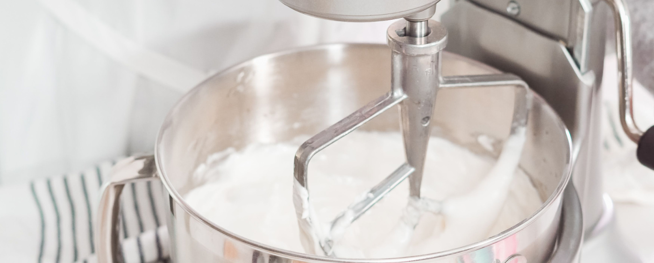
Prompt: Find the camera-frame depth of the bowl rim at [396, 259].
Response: 36.6 cm

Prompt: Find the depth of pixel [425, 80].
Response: 43.3 cm

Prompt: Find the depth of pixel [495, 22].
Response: 51.0 cm

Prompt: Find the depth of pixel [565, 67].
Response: 47.5 cm

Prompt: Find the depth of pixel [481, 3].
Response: 51.9 cm

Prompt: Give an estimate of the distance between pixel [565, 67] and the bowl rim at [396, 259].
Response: 17.4 cm

